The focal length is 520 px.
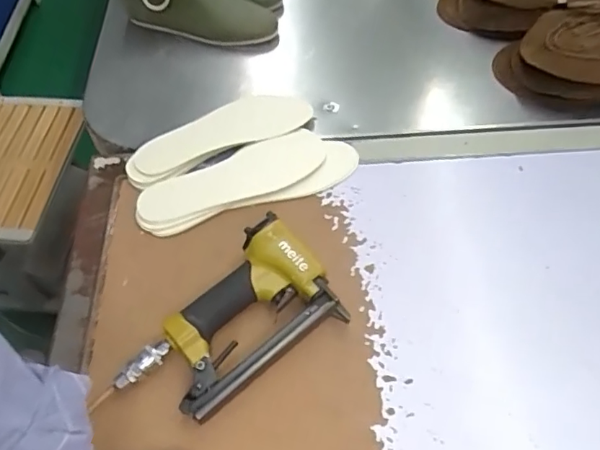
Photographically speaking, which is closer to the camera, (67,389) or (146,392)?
(67,389)

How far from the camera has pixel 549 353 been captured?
540 millimetres

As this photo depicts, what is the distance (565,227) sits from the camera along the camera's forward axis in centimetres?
60.8

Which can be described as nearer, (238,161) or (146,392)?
(146,392)

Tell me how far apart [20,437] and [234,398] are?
21.0 cm

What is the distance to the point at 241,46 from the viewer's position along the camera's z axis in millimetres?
793

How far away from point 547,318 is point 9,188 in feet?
3.31

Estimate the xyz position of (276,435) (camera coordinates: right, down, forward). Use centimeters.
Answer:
(-2.2, 19.5, 48.2)

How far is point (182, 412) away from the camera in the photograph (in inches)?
19.02

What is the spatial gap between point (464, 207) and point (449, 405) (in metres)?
0.23

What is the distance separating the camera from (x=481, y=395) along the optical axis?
0.51m

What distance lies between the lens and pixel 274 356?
511 millimetres

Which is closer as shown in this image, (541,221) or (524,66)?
(541,221)

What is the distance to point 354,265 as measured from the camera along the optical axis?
22.80 inches

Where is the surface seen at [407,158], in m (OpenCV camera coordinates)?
(0.136, -0.084, 0.656)

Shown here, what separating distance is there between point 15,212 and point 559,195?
966mm

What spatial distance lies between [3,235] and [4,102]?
0.35 metres

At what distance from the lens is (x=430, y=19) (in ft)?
2.71

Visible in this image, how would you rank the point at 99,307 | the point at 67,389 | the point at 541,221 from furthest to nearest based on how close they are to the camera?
the point at 541,221 > the point at 99,307 > the point at 67,389

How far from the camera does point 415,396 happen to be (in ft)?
1.65

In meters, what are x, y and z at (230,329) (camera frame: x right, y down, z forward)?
(-0.070, 0.105, 0.522)

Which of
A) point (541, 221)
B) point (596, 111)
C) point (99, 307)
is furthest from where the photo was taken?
point (596, 111)

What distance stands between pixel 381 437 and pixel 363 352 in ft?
0.27
